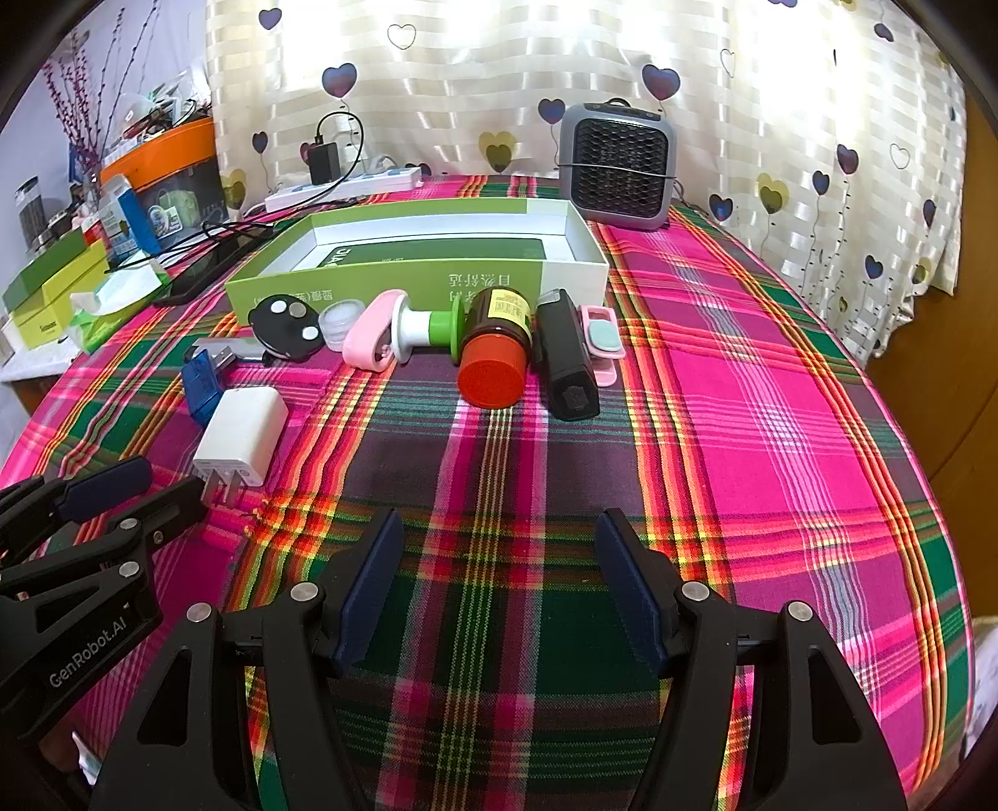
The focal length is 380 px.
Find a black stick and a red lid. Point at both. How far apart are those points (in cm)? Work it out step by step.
Black stick: pixel (564, 356), depth ≈ 14.9 cm
Red lid: pixel (493, 356), depth ≈ 14.5 cm
Gap in the image plane ≈ 2.8 cm
Depth gap = 14.9 − 14.5 = 0.4 cm
Distance = √(gap in the image plane² + depth gap²) = √(2.8² + 0.4²) = 2.8 cm
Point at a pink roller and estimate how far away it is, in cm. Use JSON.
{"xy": [374, 334], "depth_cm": 16.9}
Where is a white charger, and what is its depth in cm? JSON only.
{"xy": [240, 437], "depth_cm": 12.8}
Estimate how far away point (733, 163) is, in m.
0.424
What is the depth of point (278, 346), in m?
0.177
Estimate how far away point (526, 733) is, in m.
0.078
